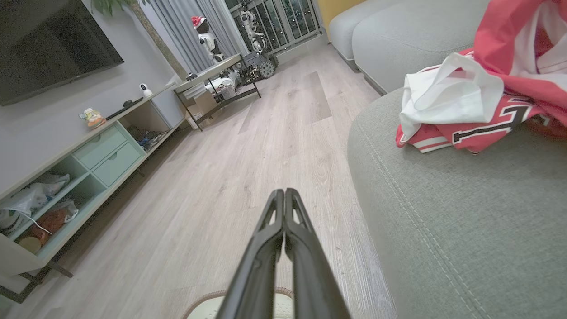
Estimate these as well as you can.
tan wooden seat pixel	Not visible
depth to the TV cabinet at (85, 169)	138.2 cm
